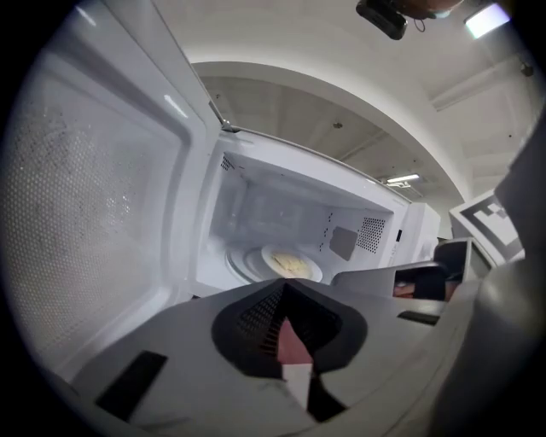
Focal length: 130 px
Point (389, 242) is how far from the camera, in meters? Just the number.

0.183

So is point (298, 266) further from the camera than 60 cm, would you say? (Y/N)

N

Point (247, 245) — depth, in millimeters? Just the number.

348

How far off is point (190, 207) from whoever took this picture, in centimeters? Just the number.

12.2

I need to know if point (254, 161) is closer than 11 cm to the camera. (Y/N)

N

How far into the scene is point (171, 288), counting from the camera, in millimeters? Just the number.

108

